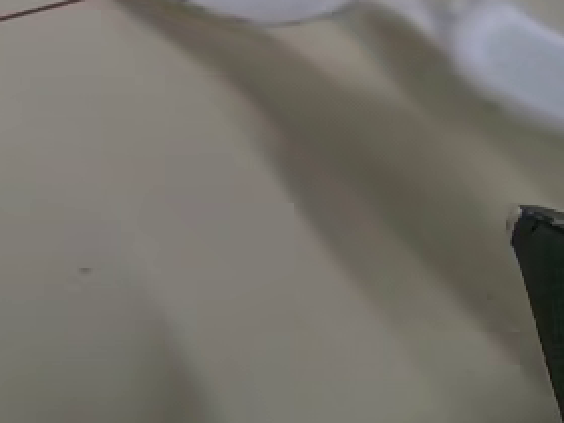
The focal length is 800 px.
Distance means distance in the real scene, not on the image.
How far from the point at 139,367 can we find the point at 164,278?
2.0 centimetres

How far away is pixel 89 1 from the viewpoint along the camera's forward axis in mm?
191

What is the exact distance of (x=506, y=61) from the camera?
16.6cm

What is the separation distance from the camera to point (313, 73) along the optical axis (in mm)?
198

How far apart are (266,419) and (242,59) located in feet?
0.302

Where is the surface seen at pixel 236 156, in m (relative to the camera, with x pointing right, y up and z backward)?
(-0.010, 0.012, -0.175)

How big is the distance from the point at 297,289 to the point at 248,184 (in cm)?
2.7

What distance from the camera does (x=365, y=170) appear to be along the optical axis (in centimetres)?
18.4

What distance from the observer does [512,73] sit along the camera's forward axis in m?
0.165

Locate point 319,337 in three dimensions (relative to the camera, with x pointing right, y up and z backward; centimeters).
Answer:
(0.7, -2.4, -15.3)

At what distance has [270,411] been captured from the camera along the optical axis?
0.459 feet

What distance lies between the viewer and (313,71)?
0.199 metres

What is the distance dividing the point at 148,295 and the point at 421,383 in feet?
0.176

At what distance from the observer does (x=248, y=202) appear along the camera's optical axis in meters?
0.168

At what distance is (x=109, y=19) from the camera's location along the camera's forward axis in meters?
0.189

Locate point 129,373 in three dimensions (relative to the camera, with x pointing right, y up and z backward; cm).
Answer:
(-2.6, -2.8, -13.4)
